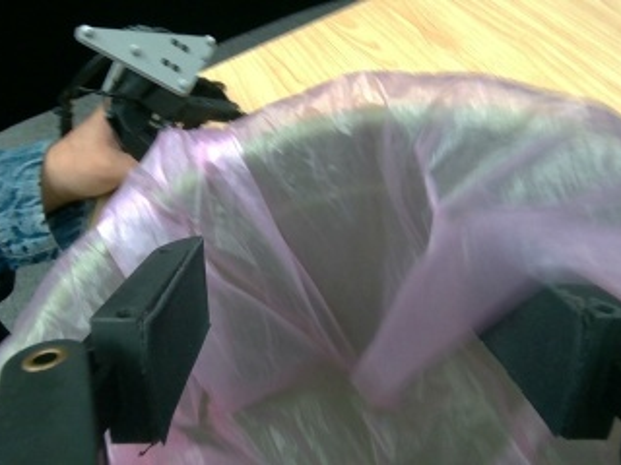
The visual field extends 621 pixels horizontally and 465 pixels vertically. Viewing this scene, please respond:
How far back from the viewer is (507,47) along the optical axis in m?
0.428

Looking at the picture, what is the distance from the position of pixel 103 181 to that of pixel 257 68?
0.220 metres

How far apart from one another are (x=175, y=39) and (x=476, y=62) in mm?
292

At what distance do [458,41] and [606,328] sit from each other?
0.446 m

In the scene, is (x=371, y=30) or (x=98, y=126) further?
(x=371, y=30)

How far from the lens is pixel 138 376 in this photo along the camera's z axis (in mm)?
67

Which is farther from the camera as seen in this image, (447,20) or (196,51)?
(447,20)

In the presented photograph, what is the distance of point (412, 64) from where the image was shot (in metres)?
0.433

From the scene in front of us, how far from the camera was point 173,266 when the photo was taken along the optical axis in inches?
3.34

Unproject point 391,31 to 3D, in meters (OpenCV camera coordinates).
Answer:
(0.089, -0.222, 0.465)

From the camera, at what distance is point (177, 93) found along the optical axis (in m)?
0.291

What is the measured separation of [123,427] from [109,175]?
31.0cm

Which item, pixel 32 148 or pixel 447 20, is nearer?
pixel 32 148

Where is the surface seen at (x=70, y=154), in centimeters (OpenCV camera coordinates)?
(-19.3, -6.3, 33.4)

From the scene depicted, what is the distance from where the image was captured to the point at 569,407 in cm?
7.2

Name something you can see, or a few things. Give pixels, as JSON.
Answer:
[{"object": "pink bag", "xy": [398, 194]}]

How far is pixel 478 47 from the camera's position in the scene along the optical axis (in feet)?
1.423

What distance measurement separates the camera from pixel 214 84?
1.192 feet
